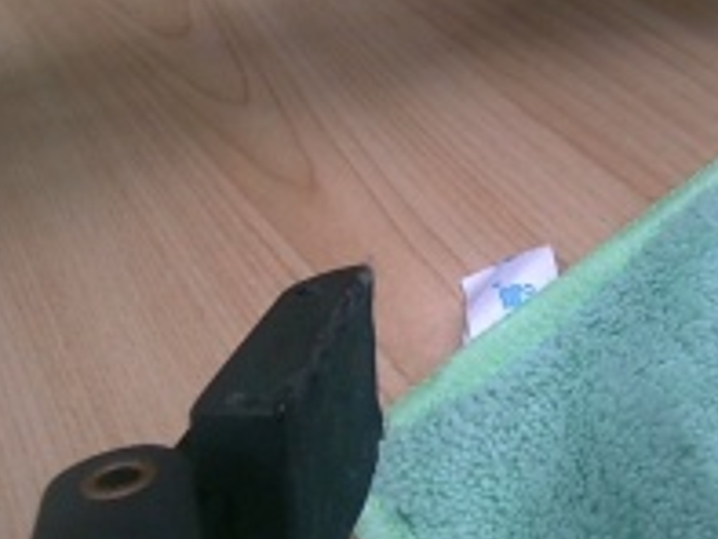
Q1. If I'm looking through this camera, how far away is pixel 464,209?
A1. ~0.178 metres.

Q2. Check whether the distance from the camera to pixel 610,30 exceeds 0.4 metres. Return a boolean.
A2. False

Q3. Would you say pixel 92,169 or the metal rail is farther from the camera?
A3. Not visible.

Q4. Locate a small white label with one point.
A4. 508,289

